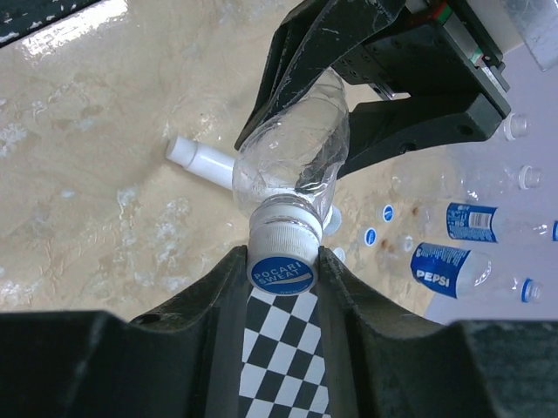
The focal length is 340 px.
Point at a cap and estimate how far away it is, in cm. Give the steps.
Position in the image: (285, 232)
Endpoints: (280, 294), (287, 204)
Size in pixels = sqrt((287 - 280)^2 + (294 - 204)^2) = 90 px
Actual size ≈ 3.7 cm
Depth = focal length * actual size / size in pixels = 340 * 3.7 / 90 = 14.0 cm
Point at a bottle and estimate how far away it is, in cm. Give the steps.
Position in the image: (288, 165)
Endpoints: (234, 165), (333, 189)
Size in pixels = sqrt((333 - 234)^2 + (189 - 165)^2) = 102 px
Actual size ≈ 5.0 cm
Depth = focal length * actual size / size in pixels = 340 * 5.0 / 102 = 16.7 cm
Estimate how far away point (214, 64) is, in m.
0.360
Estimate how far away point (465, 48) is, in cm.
13.9
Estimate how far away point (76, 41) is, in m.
0.280
